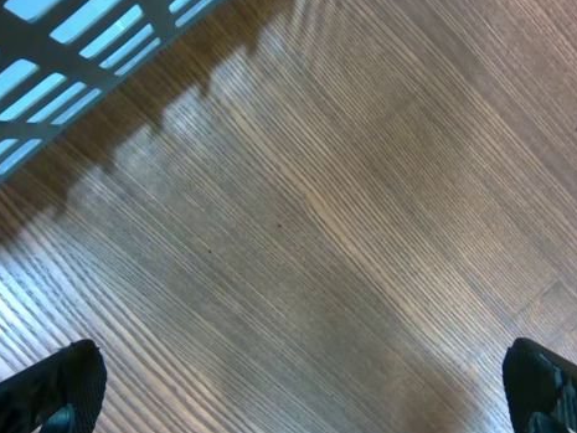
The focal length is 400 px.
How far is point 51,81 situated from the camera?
161 mm

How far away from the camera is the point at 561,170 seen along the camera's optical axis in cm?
26.6

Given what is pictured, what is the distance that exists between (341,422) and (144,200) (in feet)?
0.638

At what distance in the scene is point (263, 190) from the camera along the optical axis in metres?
0.253

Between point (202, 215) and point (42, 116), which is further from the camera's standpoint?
point (202, 215)

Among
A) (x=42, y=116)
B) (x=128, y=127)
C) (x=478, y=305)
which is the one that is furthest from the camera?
(x=478, y=305)

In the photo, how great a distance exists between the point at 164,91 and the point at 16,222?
4.60 inches

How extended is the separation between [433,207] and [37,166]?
0.245 meters

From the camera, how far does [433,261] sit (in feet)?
0.868

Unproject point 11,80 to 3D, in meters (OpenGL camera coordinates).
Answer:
(-0.093, 0.046, -0.139)

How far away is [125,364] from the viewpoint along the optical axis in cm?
25.6

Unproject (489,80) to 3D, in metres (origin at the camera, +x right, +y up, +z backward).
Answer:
(0.132, 0.090, -0.258)

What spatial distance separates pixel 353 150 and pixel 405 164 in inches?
1.40

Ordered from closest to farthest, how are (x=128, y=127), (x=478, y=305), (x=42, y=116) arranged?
(x=42, y=116) < (x=128, y=127) < (x=478, y=305)

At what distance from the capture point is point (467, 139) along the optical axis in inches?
10.23

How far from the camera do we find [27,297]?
0.248m

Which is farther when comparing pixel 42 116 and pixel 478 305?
pixel 478 305

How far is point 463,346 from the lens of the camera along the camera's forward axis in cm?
27.1

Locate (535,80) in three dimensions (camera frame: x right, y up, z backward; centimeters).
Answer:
(16.5, 9.1, -26.0)

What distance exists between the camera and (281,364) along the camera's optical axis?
0.861 ft

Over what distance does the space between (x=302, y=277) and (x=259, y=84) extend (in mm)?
123

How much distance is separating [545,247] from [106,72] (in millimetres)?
291

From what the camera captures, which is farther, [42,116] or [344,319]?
[344,319]
